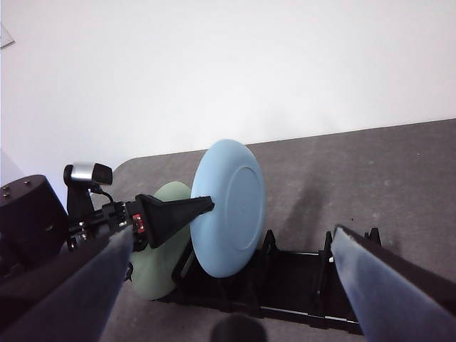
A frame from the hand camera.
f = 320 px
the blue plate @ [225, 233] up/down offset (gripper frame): 14.7 centimetres down
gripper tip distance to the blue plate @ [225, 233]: 27.3 centimetres
